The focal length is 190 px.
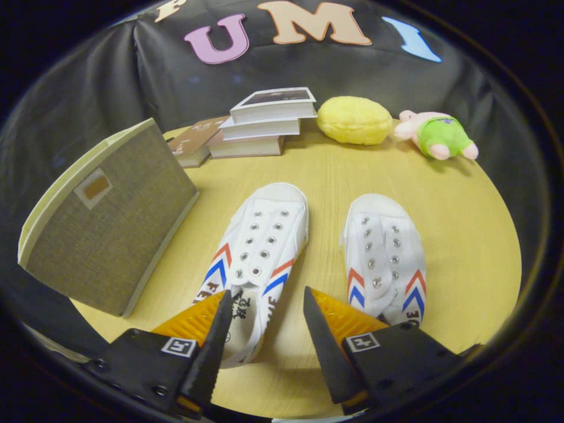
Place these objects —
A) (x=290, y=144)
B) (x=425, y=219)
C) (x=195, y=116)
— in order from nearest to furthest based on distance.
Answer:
(x=425, y=219), (x=290, y=144), (x=195, y=116)

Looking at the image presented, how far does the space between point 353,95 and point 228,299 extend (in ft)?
2.684

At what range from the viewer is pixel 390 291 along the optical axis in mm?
128

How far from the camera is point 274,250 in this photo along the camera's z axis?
18.2 centimetres

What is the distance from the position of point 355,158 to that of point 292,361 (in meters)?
0.379

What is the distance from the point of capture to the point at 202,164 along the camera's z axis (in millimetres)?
411

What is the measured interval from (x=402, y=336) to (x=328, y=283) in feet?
0.466

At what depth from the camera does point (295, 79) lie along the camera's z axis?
59.9 cm

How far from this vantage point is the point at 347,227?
0.641ft

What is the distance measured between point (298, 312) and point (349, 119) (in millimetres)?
381

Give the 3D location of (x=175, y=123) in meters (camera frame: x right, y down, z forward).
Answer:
(-0.549, -0.545, 0.810)

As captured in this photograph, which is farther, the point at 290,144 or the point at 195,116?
the point at 195,116

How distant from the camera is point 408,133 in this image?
32.6 cm

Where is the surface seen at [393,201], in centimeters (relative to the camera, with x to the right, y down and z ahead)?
(13.3, -1.4, 20.2)

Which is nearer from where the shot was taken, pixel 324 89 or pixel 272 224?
pixel 272 224

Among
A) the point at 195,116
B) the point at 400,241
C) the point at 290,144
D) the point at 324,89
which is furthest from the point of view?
the point at 195,116

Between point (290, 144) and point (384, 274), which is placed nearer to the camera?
point (384, 274)

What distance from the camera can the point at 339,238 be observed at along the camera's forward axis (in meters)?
0.230

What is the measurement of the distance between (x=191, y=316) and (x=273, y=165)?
32.5 cm

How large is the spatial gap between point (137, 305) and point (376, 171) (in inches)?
18.21

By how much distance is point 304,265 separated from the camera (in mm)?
216

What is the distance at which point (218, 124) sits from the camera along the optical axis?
51.2 cm

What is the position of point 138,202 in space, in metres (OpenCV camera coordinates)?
(-0.191, -0.016, 0.208)
